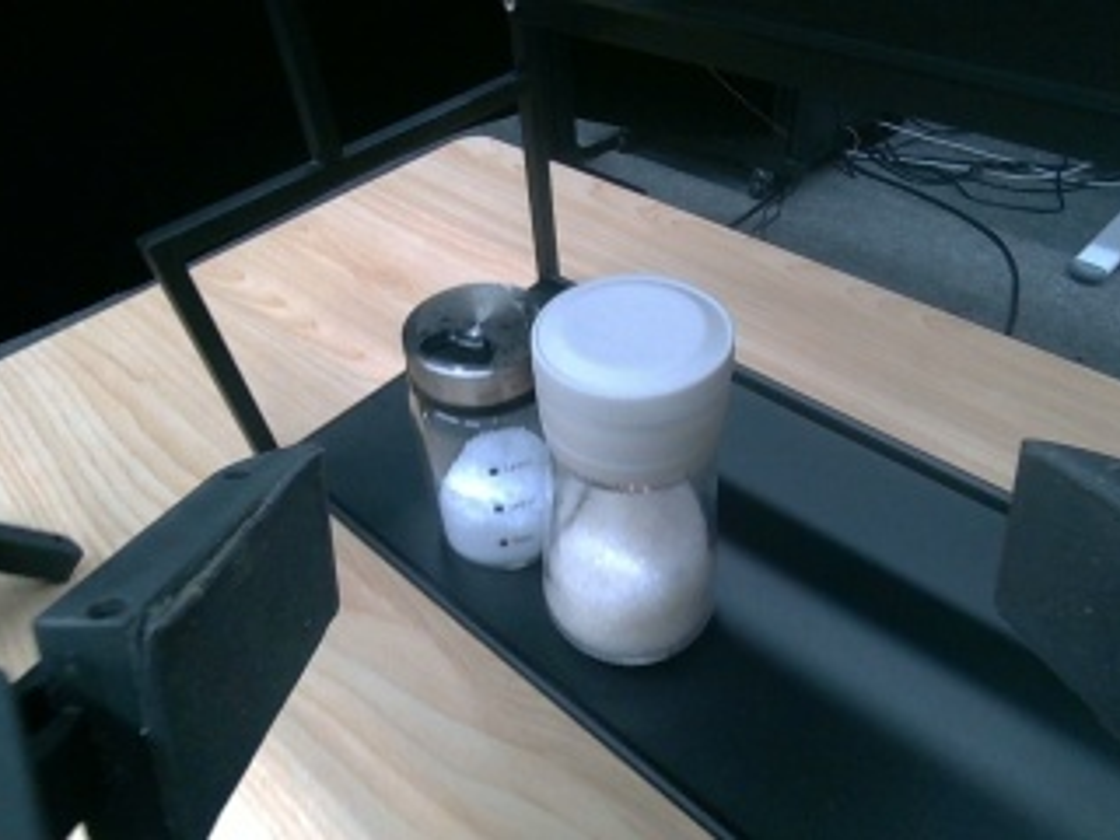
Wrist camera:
Which is nearer to the camera, would you say: the shaker @ (463, 334) or the wide white lid @ (635, 334)? -> wide white lid
Work out how far the wide white lid @ (635, 334) is from the shaker @ (463, 334). Measure in inches. -> 3.1
Planning a pinch grasp on the wide white lid @ (635, 334): how wide is it in inches? -> 2.1
